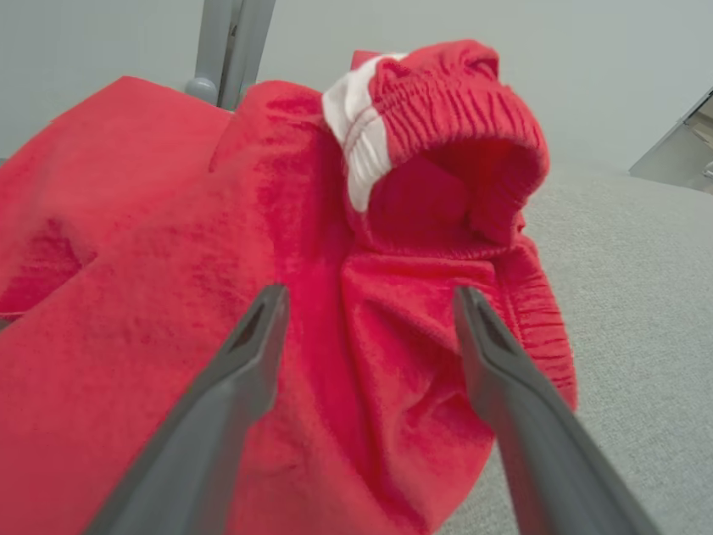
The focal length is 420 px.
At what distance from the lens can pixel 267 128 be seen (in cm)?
14.7

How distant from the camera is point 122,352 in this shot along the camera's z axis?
0.399 ft

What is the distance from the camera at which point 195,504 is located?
0.193 ft

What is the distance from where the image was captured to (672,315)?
33.3 cm

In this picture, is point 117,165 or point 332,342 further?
point 117,165

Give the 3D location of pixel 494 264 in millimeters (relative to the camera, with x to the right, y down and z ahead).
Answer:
(44, -1, 132)

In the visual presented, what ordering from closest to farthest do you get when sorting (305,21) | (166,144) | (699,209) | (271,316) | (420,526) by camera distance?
(271,316) → (420,526) → (166,144) → (305,21) → (699,209)

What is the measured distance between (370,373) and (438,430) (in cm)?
3.1

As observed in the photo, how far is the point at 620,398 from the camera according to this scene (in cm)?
24.6

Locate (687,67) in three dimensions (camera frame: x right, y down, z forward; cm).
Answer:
(64.4, -39.0, 78.4)

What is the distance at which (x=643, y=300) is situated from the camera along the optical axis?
13.05 inches

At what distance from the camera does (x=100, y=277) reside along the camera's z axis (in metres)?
0.128

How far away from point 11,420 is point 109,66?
51.0 centimetres

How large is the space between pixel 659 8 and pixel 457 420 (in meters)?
0.841

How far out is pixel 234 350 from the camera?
3.30 inches

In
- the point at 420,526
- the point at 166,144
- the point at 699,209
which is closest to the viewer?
the point at 420,526

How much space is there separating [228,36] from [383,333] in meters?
0.521

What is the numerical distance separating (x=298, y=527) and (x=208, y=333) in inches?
2.47

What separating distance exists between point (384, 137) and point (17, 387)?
127 millimetres

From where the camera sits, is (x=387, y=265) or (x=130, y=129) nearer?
(x=387, y=265)

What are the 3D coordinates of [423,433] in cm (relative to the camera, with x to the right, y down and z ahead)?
(2.1, 5.1, 12.8)

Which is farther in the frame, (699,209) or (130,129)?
(699,209)

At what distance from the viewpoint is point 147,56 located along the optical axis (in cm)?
49.5
